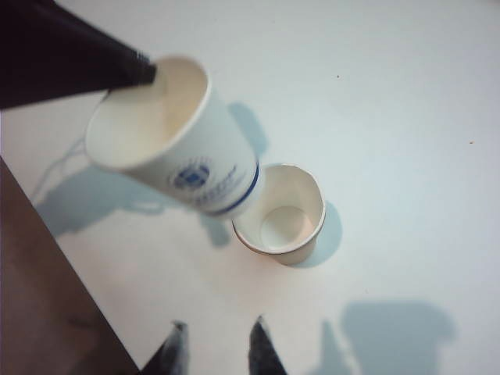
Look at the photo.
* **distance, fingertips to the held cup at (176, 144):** 87 millimeters
